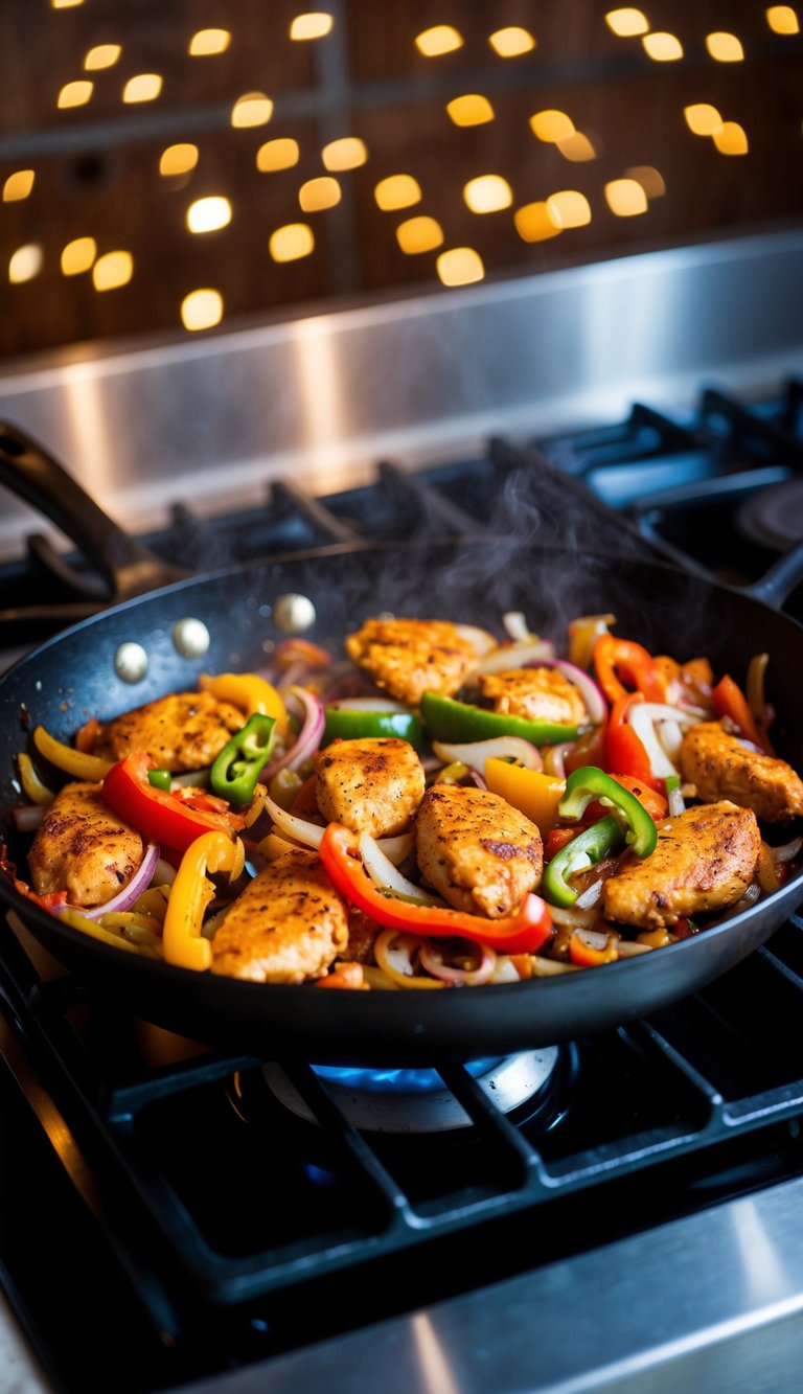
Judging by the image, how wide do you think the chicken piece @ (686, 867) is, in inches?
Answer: Approximately 1.5 inches.
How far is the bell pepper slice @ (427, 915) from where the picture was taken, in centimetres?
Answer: About 75.7 centimetres.
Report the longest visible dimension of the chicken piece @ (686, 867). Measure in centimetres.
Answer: Around 6.5 centimetres, longest side.
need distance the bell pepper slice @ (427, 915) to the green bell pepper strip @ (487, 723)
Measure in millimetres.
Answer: They're about 157 millimetres apart.
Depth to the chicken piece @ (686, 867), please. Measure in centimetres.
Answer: 78.6 centimetres from the camera.
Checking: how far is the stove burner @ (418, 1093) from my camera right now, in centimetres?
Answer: 78.3 centimetres.
